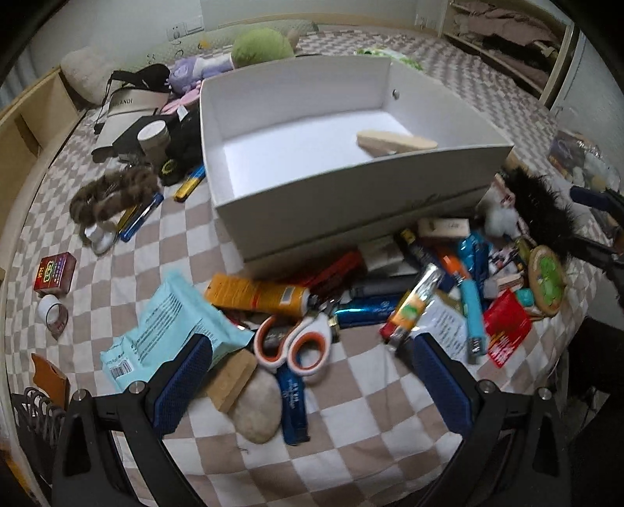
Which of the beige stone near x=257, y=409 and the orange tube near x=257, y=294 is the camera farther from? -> The orange tube
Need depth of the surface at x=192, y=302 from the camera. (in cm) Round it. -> 19 centimeters
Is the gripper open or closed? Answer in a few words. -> It is open.
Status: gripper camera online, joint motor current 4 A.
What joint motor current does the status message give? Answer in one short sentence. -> The joint motor current is 4 A.
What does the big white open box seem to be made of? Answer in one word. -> Cardboard
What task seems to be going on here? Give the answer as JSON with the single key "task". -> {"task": "sorting small items into a box"}
